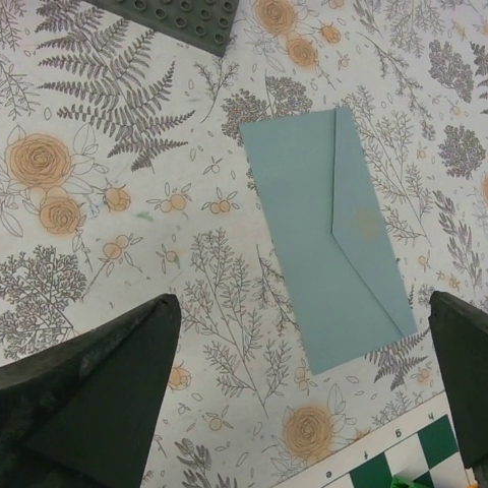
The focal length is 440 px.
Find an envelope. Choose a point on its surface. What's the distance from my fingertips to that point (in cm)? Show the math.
Where the fingertips would meet: pixel (303, 303), depth ≈ 14.9 cm
Envelope: pixel (303, 147), depth ≈ 39.1 cm
Ahead = object depth - fingertip depth = 39.1 - 14.9 = 24.2 cm
Right of the fingertips ≈ -0.2 cm
Down from the fingertips ≈ -10.8 cm
Distance = √(ahead² + right² + down²) = √(24.2² + (-0.2)² + (-10.8)²) = 26.5 cm
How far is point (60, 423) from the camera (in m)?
0.078
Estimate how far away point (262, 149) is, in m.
0.376
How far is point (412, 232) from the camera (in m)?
0.425
